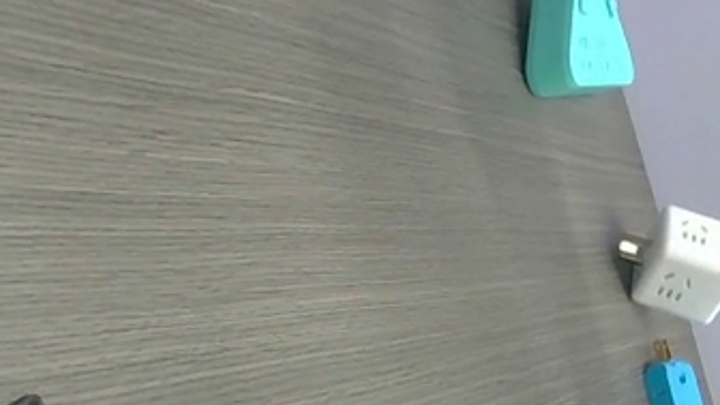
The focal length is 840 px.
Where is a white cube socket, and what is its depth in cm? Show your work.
Location: (693, 264)
Opposite edges: (665, 312), (697, 214)
Apparent size = √((697 − 665)² + (312 − 214)²) = 103 px
True size ≈ 7.1 cm
Depth = focal length × true size / apparent size = 840 × 7.1 / 103 = 57.9 cm
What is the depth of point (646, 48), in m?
0.762
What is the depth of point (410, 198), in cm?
39.6
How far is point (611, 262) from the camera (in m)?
0.592
